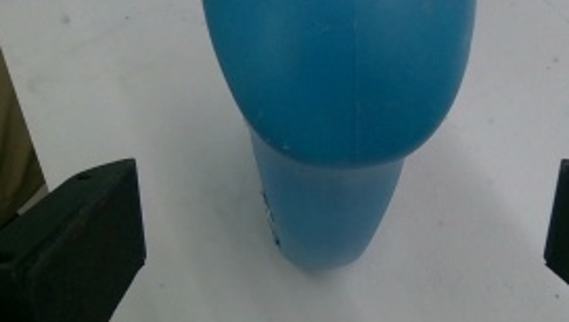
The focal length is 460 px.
<question>What distance separates the surface at (95, 11) from the surface at (24, 231)?</question>
<answer>Approx. 24.7 centimetres</answer>
<question>What distance is the bottle seen at (333, 59) from the camera at?</question>
<answer>Approx. 7.2 centimetres</answer>
<question>Give the depth of the surface at (118, 245) relative to the camera.</question>
<answer>Approx. 8.5 centimetres</answer>
